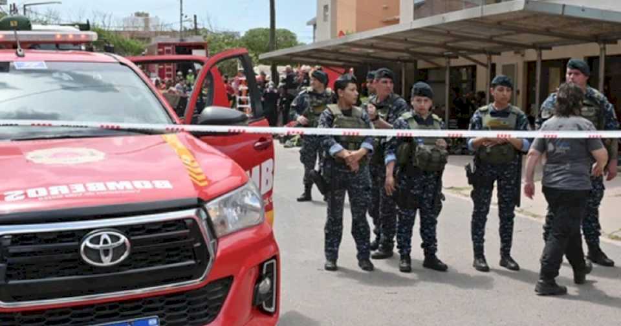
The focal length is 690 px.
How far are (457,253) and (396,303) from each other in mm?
1664

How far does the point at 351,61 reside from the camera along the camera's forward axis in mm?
21781

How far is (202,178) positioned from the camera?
323cm

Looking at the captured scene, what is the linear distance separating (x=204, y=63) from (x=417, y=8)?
19810 mm

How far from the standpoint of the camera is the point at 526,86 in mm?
16688

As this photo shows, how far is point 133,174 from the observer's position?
313 centimetres

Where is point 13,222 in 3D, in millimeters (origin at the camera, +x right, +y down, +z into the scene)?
(-1155, 231, 2689)

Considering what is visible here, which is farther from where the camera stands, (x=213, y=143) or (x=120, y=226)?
(x=213, y=143)

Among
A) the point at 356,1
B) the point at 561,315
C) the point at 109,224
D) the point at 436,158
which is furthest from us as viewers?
the point at 356,1

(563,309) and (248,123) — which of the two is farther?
(248,123)

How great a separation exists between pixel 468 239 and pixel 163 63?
369 centimetres

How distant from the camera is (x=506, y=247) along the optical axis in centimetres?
604

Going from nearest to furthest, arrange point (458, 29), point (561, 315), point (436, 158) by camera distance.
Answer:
1. point (561, 315)
2. point (436, 158)
3. point (458, 29)

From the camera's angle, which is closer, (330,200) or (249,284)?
(249,284)

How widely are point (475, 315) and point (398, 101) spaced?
2.58 m

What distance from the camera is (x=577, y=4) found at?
1482 cm

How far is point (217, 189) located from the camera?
10.4 feet

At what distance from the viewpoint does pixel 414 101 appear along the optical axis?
5.90m

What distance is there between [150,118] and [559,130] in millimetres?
2940

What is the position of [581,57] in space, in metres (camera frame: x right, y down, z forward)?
(5.74, -2.24, 14.59)

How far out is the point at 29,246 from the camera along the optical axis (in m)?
2.68

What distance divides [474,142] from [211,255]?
3.51 m

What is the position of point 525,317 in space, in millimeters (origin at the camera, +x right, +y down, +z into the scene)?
(1485, 1069, 4766)
